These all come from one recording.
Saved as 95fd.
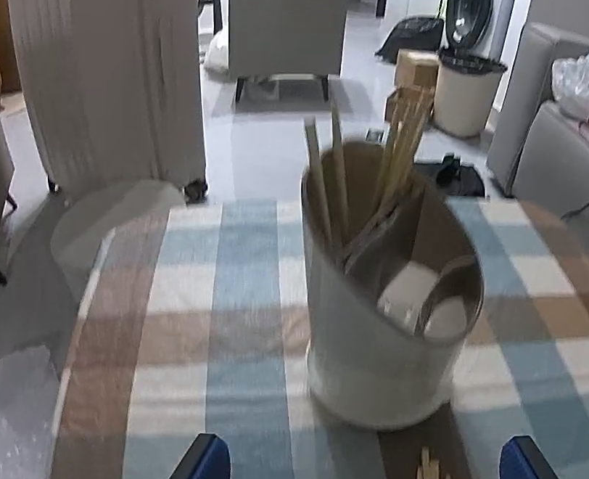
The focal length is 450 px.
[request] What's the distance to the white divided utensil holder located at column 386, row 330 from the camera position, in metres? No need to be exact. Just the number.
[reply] 0.23
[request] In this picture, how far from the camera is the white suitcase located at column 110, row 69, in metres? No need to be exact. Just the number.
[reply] 0.79
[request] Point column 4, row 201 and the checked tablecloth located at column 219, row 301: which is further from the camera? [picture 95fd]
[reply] point column 4, row 201
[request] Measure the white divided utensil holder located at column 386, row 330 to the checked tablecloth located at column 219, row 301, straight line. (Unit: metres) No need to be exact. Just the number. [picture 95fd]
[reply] 0.22
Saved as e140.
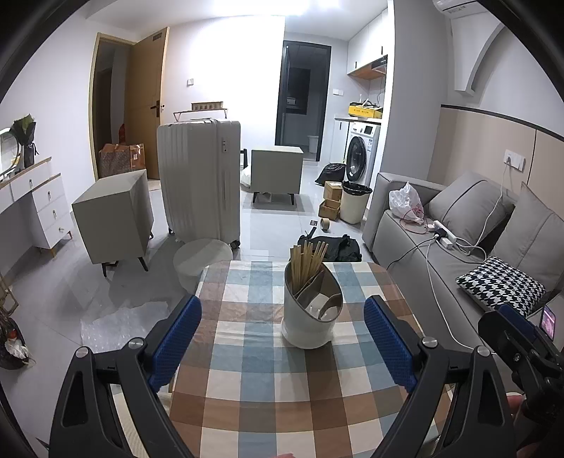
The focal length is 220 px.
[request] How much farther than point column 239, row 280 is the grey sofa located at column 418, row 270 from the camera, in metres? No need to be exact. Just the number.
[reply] 0.20
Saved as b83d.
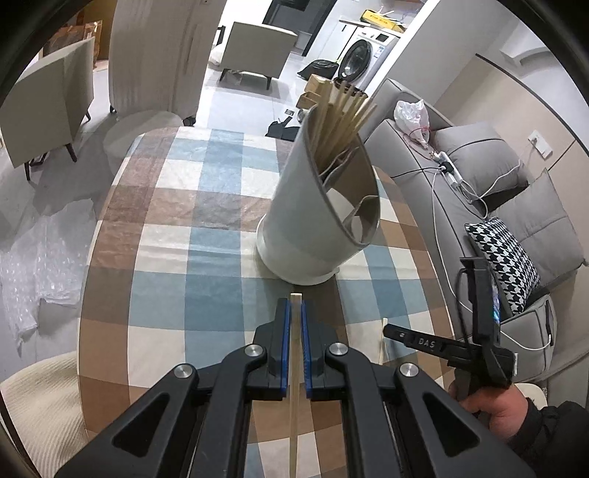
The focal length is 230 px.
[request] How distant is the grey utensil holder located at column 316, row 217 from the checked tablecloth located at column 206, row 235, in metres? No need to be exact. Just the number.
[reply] 0.15
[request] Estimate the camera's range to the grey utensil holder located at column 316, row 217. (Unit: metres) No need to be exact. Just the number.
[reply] 0.17
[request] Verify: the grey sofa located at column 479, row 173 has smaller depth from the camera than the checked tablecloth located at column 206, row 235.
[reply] no
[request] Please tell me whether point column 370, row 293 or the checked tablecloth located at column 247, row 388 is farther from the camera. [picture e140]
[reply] point column 370, row 293
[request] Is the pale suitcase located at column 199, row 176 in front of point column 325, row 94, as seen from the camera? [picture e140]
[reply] yes
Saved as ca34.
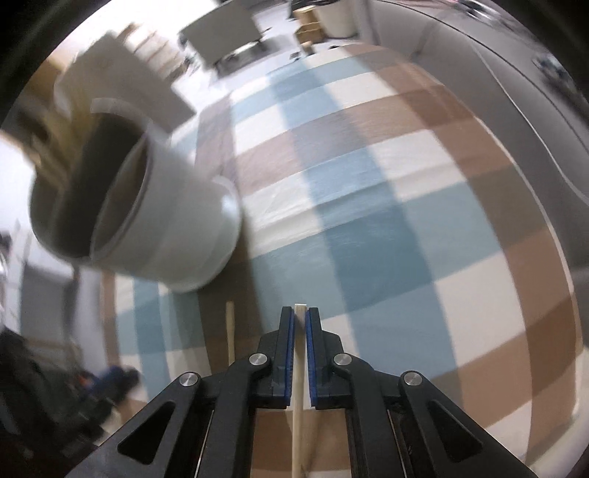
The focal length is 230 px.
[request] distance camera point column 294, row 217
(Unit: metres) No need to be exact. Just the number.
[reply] 0.19
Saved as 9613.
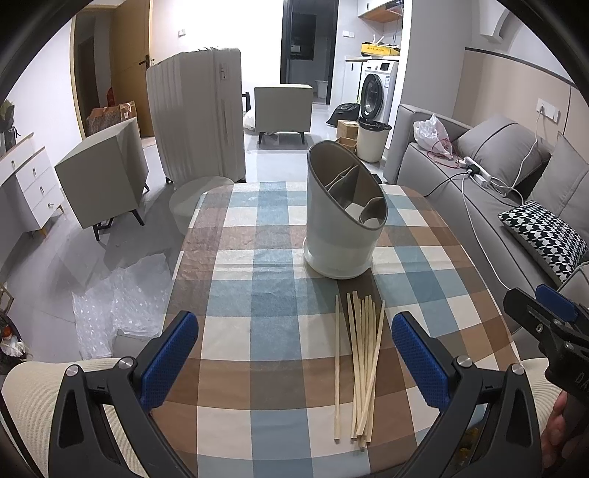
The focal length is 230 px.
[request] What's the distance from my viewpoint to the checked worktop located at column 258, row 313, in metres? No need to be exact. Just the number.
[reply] 0.30
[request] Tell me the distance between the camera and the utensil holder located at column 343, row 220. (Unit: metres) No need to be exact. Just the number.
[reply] 0.25
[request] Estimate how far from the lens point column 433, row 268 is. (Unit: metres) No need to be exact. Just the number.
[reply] 0.37
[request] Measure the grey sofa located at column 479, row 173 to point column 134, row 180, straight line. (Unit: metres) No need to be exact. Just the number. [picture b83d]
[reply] 1.17
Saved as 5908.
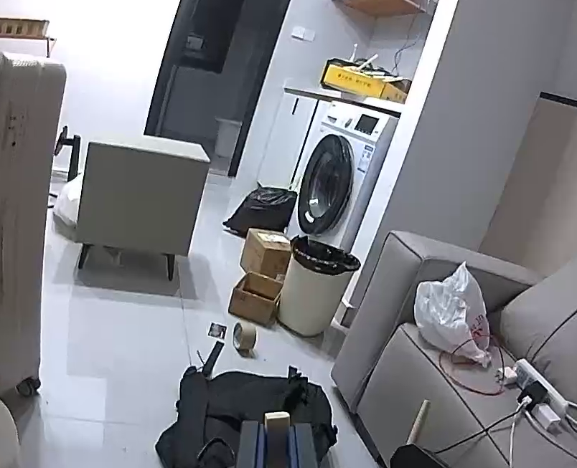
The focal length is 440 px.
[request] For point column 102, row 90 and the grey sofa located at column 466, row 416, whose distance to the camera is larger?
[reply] point column 102, row 90
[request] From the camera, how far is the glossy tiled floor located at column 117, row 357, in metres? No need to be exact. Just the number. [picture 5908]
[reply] 1.11
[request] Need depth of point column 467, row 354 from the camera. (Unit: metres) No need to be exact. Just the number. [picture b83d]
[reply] 0.14
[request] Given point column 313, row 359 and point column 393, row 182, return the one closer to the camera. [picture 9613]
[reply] point column 313, row 359
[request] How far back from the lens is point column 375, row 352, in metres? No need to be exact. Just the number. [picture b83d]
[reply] 0.27
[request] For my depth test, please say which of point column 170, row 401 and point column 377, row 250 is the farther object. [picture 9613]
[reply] point column 377, row 250
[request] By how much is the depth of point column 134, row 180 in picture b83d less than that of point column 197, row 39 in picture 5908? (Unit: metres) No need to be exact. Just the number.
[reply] 2.73
